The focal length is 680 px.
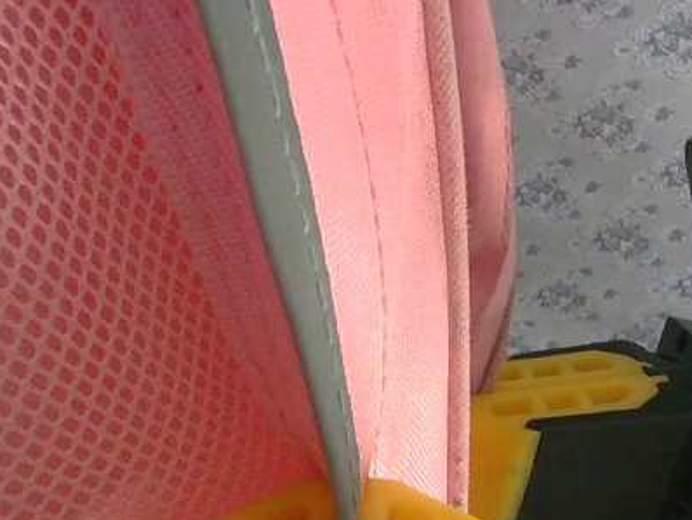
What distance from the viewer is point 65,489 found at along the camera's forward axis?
0.098 meters

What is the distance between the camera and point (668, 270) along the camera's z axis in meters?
0.638

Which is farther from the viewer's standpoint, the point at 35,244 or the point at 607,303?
the point at 607,303

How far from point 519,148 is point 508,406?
488mm

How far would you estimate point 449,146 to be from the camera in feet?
0.447

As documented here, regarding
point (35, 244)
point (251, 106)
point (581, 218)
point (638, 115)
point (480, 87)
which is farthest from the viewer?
point (581, 218)

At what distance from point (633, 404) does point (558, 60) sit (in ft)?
1.561

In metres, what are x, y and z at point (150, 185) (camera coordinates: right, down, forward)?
(-0.028, -0.011, 0.098)

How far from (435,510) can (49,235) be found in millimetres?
63

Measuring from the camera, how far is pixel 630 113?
580 mm

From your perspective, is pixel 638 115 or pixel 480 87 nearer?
pixel 480 87

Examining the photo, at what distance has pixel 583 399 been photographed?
16.7 cm

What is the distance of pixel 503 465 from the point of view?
158mm

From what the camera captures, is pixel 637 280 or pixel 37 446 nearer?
pixel 37 446

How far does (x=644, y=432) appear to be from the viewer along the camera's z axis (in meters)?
0.153

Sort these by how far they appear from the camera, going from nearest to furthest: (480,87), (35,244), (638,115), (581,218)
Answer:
1. (35,244)
2. (480,87)
3. (638,115)
4. (581,218)

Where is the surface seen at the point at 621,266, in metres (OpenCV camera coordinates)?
(0.262, 0.007, 0.652)

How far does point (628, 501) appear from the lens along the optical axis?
0.157m

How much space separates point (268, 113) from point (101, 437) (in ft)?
0.193

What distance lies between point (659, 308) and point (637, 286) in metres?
0.033

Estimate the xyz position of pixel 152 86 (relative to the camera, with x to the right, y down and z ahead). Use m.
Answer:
(-0.027, -0.024, 0.095)

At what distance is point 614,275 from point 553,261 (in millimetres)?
58

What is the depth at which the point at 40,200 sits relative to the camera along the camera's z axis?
0.305 ft
